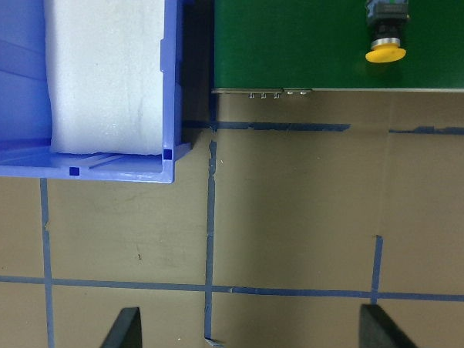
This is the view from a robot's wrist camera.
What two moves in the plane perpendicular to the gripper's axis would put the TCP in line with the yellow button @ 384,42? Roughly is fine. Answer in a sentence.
The in-plane displacement from the gripper axis to the yellow button @ 384,42 amounts to 16 centimetres right and 18 centimetres up.
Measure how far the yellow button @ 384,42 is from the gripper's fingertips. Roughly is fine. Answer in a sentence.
Right now, the yellow button @ 384,42 is 33 centimetres from the gripper tips.
